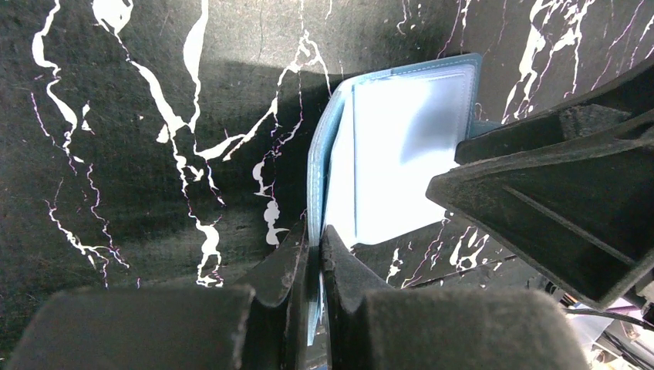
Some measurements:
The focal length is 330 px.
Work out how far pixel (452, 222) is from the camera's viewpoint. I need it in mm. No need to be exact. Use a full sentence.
The distance between the lens and pixel (452, 222) is 253 mm.
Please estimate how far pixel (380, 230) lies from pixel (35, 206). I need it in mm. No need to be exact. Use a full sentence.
In the real scene, pixel (380, 230) and pixel (35, 206) are separated by 171 mm, point to point.
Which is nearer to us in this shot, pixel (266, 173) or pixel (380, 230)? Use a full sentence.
Of pixel (266, 173) and pixel (380, 230), nearest the camera position is pixel (266, 173).
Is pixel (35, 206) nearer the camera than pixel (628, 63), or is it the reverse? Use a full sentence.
In the comparison between pixel (35, 206) and pixel (628, 63), the closer to the camera is pixel (35, 206).
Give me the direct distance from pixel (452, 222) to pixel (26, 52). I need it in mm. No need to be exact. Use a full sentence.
A string stretched from pixel (452, 222) to pixel (26, 52) would measure 254 mm.
